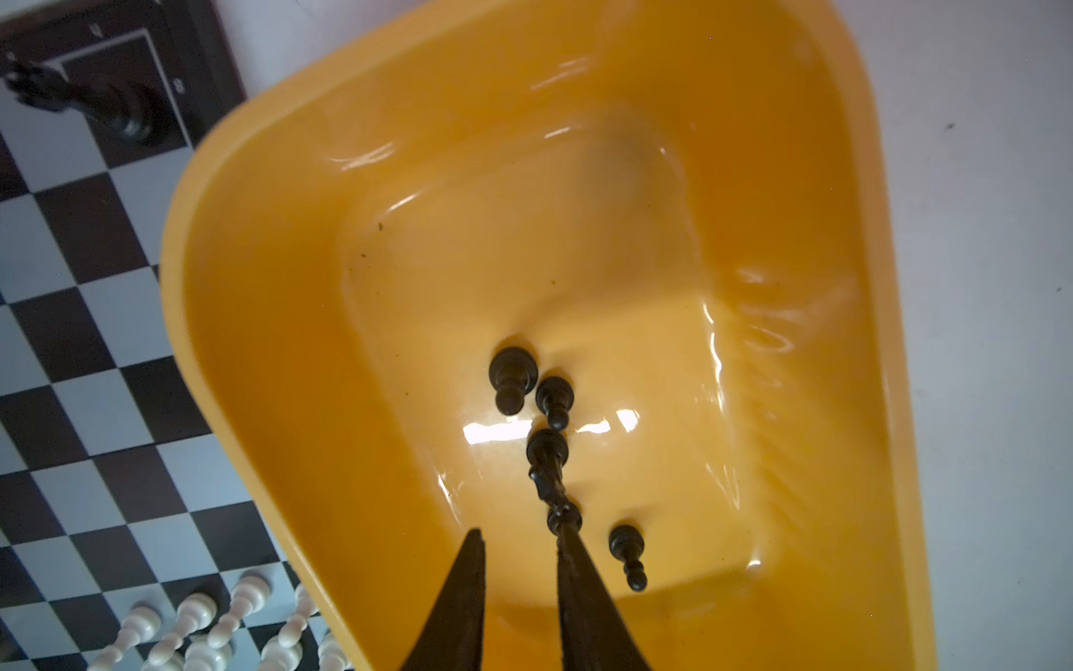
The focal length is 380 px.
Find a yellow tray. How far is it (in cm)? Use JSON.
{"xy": [261, 292], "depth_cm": 11.0}
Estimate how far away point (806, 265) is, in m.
0.097
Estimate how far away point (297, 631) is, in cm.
15.6
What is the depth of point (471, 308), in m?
0.149
